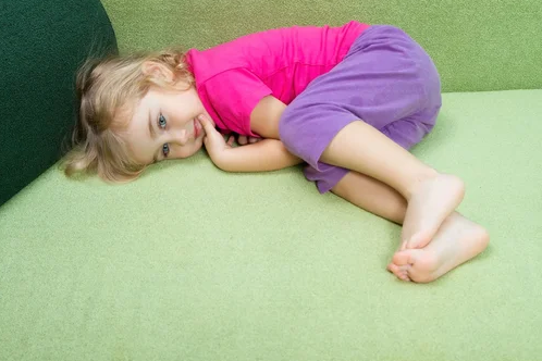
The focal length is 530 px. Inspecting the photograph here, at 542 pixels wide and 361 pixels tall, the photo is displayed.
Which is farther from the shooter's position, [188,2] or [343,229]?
[188,2]

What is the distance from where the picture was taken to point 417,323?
2.51ft

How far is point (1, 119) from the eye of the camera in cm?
100

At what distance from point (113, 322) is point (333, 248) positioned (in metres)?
0.37

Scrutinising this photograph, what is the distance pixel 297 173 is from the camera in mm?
1107

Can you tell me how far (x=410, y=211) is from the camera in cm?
89

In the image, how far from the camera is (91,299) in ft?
2.80

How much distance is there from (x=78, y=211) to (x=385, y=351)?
636 mm

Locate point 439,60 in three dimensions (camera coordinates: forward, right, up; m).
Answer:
(1.35, 0.43, 0.31)

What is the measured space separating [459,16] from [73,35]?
2.96 feet

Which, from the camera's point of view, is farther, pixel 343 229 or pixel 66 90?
pixel 66 90

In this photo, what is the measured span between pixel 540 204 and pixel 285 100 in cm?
57

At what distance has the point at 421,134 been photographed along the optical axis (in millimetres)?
1131

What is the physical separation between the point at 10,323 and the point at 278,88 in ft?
2.29

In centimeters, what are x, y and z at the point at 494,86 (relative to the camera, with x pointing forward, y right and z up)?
(138, 59, 25)

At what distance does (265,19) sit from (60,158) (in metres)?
0.59

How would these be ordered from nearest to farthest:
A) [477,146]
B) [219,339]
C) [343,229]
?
[219,339] < [343,229] < [477,146]

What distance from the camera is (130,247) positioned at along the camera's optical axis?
94cm

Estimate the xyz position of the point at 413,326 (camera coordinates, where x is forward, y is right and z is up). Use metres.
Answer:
(0.76, 0.20, -0.21)

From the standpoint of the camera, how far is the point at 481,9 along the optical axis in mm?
1285

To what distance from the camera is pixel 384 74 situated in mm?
1035

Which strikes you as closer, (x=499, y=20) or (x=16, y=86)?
(x=16, y=86)

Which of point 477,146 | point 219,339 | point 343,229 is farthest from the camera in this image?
point 477,146
